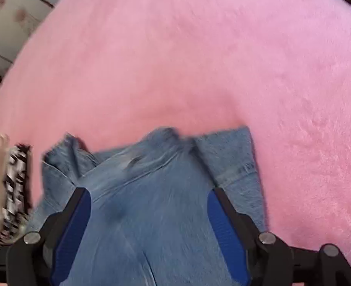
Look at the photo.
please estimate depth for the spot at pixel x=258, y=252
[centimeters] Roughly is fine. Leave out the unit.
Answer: 8
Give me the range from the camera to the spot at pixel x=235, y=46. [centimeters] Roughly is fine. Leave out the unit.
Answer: 29
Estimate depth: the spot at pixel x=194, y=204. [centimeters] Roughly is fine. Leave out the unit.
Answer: 25
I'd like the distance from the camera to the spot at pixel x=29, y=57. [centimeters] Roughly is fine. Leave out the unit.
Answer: 98
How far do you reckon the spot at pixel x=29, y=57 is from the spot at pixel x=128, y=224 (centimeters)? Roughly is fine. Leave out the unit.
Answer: 111
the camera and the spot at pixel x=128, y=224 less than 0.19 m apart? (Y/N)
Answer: N
